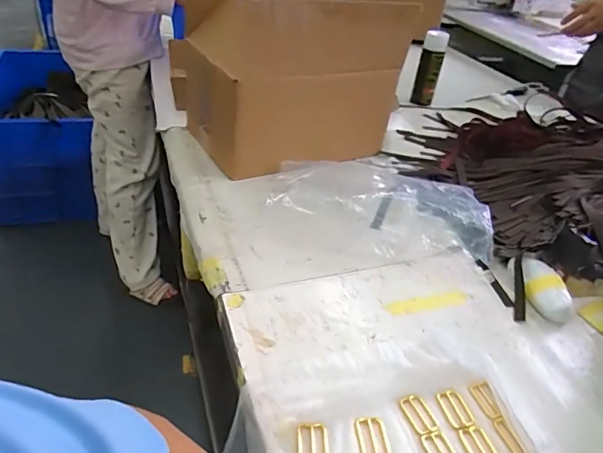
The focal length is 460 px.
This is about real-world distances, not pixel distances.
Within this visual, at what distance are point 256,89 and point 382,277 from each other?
0.42 m

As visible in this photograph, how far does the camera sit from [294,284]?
2.162 feet

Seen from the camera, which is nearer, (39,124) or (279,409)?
(279,409)

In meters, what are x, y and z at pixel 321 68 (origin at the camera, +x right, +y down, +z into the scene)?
(0.037, -0.285, 0.826)

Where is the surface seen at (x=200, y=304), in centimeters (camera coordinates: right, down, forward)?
(-35.1, 27.0, 157.8)

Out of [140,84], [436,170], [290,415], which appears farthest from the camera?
[140,84]

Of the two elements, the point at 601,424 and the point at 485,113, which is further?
the point at 485,113

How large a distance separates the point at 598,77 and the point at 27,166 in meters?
1.99

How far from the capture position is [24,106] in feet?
6.58

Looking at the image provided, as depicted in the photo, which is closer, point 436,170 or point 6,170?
point 436,170

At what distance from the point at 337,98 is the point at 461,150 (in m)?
0.37

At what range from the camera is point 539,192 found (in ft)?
2.82

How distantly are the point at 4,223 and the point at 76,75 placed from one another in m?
0.96

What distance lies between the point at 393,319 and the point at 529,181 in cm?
47.6

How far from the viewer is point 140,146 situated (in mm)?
1473

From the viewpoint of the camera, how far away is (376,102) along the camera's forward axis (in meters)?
0.92

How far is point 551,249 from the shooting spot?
28.34 inches

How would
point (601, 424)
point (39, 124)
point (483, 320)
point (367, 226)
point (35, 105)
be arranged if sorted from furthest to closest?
point (35, 105) > point (39, 124) > point (367, 226) > point (483, 320) > point (601, 424)

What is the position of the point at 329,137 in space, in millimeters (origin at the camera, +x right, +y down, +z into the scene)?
(60, -187, 957)

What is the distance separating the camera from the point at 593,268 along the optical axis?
2.265 ft

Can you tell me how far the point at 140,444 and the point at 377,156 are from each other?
82.6 cm

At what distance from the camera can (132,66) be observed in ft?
4.50

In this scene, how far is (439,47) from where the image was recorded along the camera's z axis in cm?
120.6
